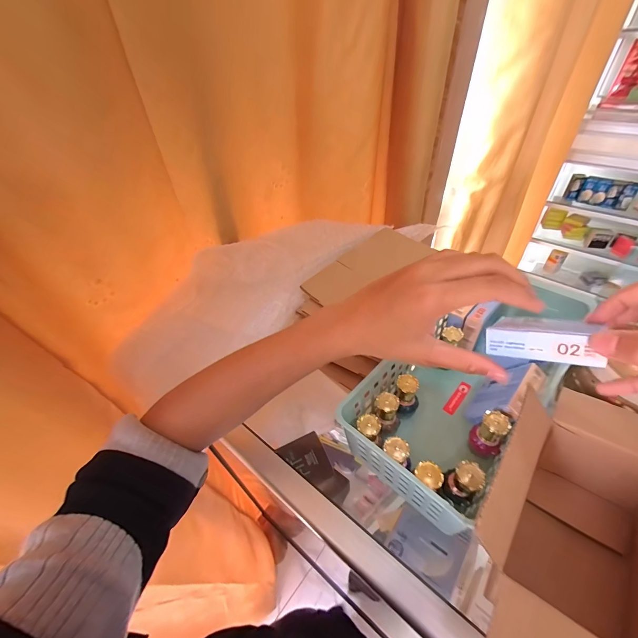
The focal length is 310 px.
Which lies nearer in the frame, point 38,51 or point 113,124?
point 38,51

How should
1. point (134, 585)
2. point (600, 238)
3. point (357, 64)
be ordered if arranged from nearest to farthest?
point (134, 585) → point (357, 64) → point (600, 238)

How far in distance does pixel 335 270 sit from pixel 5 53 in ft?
1.182

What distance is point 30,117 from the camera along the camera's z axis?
244 millimetres

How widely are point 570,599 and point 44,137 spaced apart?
23.53 inches

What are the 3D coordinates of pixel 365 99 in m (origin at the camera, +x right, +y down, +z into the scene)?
(0.074, -0.348, 0.488)

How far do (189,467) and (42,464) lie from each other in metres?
0.202

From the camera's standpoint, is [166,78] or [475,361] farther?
[166,78]

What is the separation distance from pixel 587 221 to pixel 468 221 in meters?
0.854

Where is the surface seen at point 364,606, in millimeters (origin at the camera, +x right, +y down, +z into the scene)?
(149, 938, 1008)

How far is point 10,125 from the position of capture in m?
0.225

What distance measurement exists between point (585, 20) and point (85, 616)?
1.211 meters

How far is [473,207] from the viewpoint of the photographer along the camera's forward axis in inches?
35.63

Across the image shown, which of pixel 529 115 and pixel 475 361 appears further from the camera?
pixel 529 115

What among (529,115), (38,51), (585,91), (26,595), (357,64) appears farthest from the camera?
(585,91)

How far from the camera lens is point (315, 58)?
438 millimetres

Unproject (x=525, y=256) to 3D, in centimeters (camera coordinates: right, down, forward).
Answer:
(122.9, -37.2, 184.0)

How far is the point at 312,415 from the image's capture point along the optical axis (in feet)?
2.063

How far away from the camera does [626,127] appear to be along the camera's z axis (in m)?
1.197

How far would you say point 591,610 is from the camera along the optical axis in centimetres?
24.2

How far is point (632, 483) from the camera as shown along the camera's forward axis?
0.249m

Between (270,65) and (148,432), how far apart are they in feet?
1.580

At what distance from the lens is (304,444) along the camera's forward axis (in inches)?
17.41
